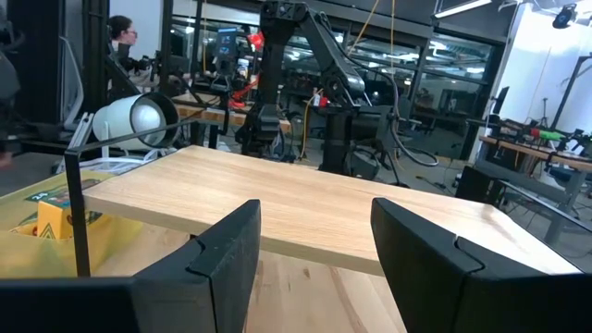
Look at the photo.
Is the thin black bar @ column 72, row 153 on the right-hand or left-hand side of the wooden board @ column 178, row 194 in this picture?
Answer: left
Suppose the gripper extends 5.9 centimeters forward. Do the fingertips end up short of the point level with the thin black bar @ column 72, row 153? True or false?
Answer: true
